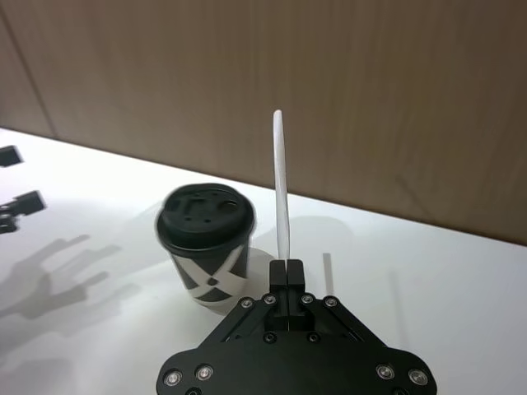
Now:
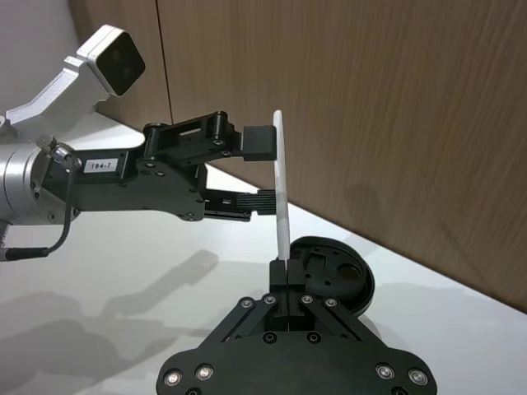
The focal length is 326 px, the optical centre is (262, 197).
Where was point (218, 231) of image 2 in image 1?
[114, 211]
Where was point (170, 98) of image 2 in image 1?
[34, 84]
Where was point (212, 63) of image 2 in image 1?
[69, 36]
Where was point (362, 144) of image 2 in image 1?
[235, 95]
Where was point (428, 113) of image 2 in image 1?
[283, 53]
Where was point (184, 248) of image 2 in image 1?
[78, 234]
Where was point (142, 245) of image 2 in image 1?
[29, 242]
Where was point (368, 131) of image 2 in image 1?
[237, 80]
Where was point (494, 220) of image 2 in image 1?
[357, 143]
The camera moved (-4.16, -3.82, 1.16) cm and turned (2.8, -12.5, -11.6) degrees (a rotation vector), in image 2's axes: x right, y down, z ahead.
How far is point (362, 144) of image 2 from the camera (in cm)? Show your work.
Same point in image 1: (235, 95)
Lens distortion: small
Without the rotation = (235, 95) rotated by (-2.8, 12.5, 11.6) degrees = (325, 115)
Disparity in x = 325 - 362 = -37 px
Pixels from centre = 325 - 262 = 63 px
Depth = (focal length * move right - pixels from centre * move ahead) / disparity = (326 * (-4.16) - 63 * 1.16) / (-37) = (-1356.16 - 73.08) / (-37) = -1429.24 / (-37) = 38.6 cm
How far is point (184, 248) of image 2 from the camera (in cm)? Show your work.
Same point in image 1: (78, 234)
Lens distortion: small
Without the rotation = (78, 234) rotated by (-2.8, 12.5, 11.6) degrees = (157, 218)
Disparity in y = 218 - 248 = -30 px
Pixels from centre = 218 - 197 = 21 px
Depth = (focal length * move down - pixels from centre * move ahead) / disparity = (326 * (-3.82) - 21 * 1.16) / (-30) = (-1245.32 - 24.36) / (-30) = -1269.68 / (-30) = 42.3 cm
